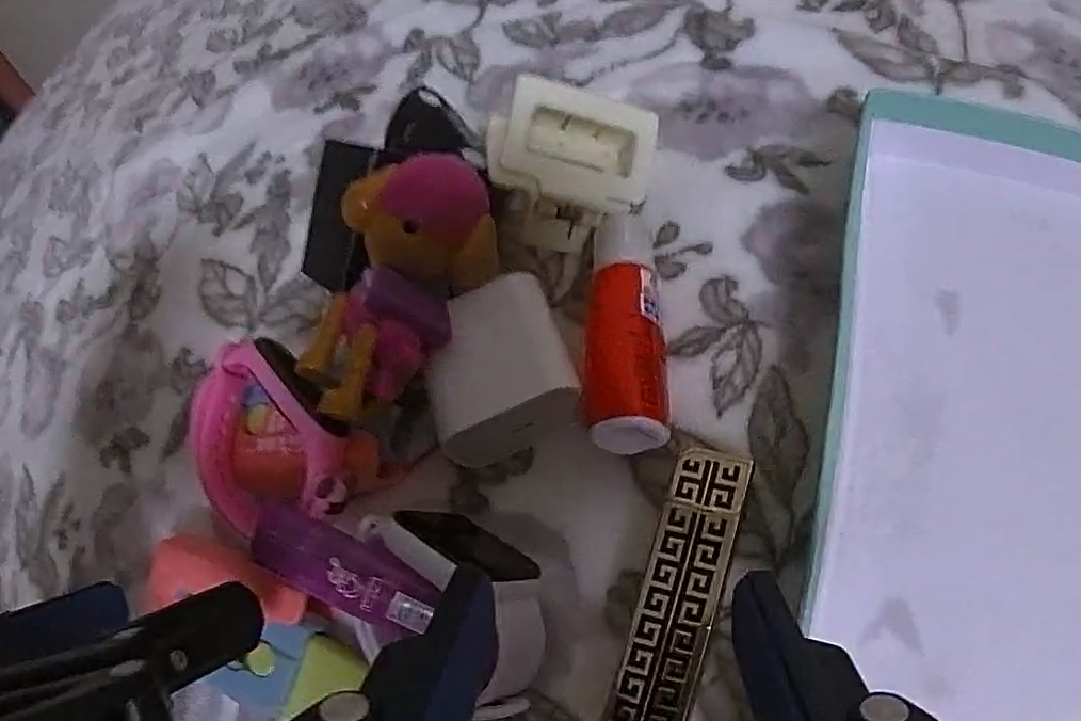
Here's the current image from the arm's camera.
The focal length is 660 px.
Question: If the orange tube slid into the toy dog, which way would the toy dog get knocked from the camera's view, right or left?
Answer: Left.

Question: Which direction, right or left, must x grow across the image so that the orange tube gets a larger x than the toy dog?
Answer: Right.

